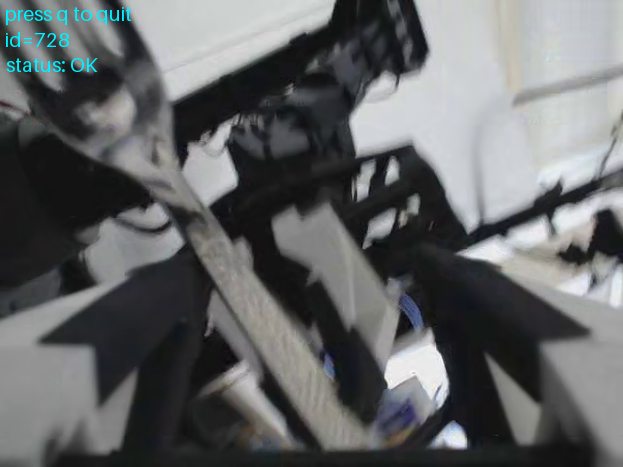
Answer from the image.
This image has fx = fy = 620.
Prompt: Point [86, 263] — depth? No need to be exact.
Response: 68 centimeters

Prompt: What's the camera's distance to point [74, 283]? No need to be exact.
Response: 65 centimeters

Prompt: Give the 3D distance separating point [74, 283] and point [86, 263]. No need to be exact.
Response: 3 centimeters

